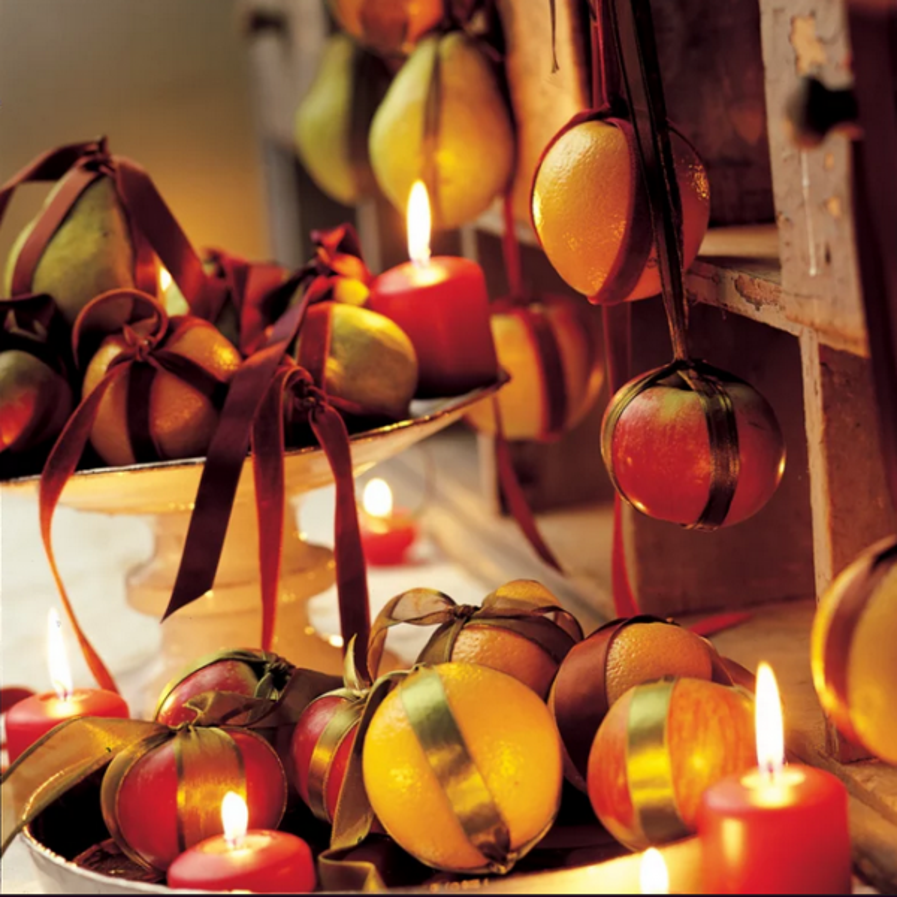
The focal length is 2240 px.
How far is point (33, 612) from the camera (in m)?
1.350
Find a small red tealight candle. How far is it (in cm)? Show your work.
Pixel: (776, 820)
Endpoints: (764, 664), (779, 891)
Size in pixels = √((779 - 764)² + (891 - 664)²) = 227 px
Physical size ≈ 7.7 cm
Depth = focal length · physical size / size in pixels = 2240 · 7.7 / 227 = 76.0 cm
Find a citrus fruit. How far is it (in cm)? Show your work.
Pixel: (491, 751)
Endpoints: (374, 811), (549, 715)
Size in pixels = √((549 - 374)² + (811 - 715)²) = 200 px
Physical size ≈ 7.2 cm
Depth = focal length · physical size / size in pixels = 2240 · 7.2 / 200 = 80.6 cm
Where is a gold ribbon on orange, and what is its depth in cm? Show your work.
Pixel: (468, 615)
Endpoints: (374, 622), (579, 625)
Size in pixels = √((579 - 374)² + (625 - 622)²) = 205 px
Physical size ≈ 8.3 cm
Depth = focal length · physical size / size in pixels = 2240 · 8.3 / 205 = 90.7 cm
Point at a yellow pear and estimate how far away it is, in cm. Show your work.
Pixel: (456, 136)
Endpoints: (444, 36), (447, 227)
Size in pixels = √((447 - 444)² + (227 - 36)²) = 191 px
Physical size ≈ 10.1 cm
Depth = focal length · physical size / size in pixels = 2240 · 10.1 / 191 = 118.5 cm
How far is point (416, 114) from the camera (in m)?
1.175
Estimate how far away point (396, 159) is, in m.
1.192
